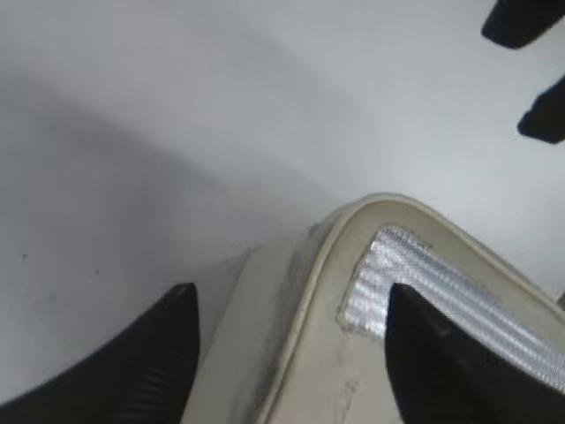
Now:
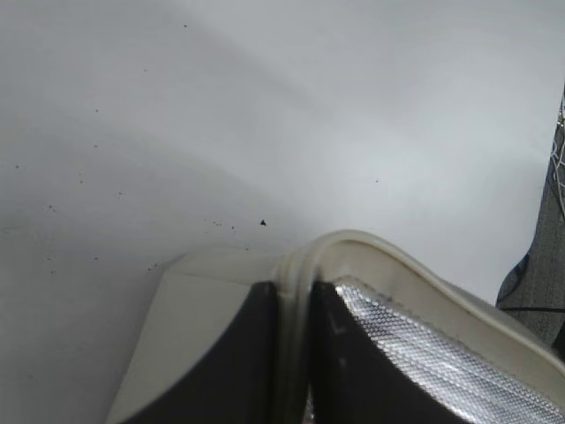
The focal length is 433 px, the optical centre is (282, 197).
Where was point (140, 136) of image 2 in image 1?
[249, 136]
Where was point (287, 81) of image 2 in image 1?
[365, 100]
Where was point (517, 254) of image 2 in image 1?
out of view
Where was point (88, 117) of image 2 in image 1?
[214, 119]
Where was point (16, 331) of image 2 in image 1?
[154, 266]
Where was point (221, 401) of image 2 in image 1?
on the gripper
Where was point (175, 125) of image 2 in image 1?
[274, 129]
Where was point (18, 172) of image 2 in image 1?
[165, 155]
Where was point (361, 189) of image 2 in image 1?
[424, 192]
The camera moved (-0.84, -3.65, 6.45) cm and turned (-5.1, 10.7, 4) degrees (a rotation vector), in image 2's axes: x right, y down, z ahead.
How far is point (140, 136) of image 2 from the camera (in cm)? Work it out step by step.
In image 1: (249, 136)
Lens distortion: small
Without the rotation = (249, 136) rotated by (5.1, -10.7, -4) degrees = (158, 99)
Disparity in y = 99 - 136 = -37 px
Pixels from centre = 99 - 197 = -98 px
Depth = (focal length × move down - pixels from centre × move ahead) / disparity = (433 × (-3.65) - (-98) × 6.45) / (-37) = (-1580.45 - (-632.1)) / (-37) = -948.35 / (-37) = 25.6 cm
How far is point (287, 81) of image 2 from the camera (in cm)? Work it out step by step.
In image 1: (365, 100)
Lens distortion: small
Without the rotation = (365, 100) rotated by (5.1, -10.7, -4) degrees = (276, 58)
Disparity in y = 58 - 81 = -23 px
Pixels from centre = 58 - 197 = -139 px
Depth = (focal length × move down - pixels from centre × move ahead) / disparity = (433 × (-3.65) - (-139) × 6.45) / (-23) = (-1580.45 - (-896.55)) / (-23) = -683.9 / (-23) = 29.7 cm
